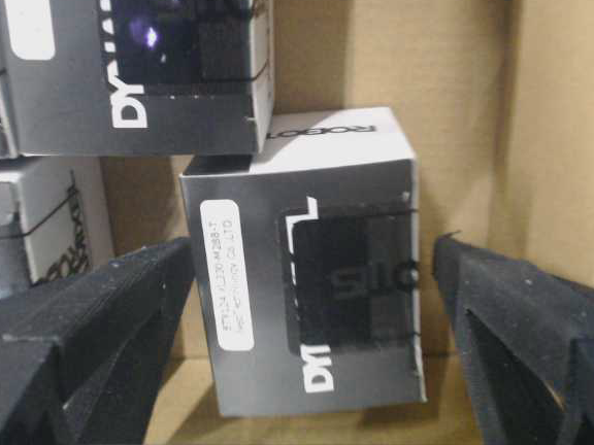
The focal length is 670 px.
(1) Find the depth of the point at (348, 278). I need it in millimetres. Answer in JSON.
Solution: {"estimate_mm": 138}
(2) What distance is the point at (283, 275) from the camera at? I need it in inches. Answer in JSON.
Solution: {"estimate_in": 5.5}
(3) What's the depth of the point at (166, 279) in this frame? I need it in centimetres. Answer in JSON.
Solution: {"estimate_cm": 13.6}
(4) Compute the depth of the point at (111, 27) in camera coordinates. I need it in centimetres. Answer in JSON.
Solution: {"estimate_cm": 12.4}
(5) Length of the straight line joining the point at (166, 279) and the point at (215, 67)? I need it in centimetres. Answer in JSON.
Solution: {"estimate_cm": 4.3}
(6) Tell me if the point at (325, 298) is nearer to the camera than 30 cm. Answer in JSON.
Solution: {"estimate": true}
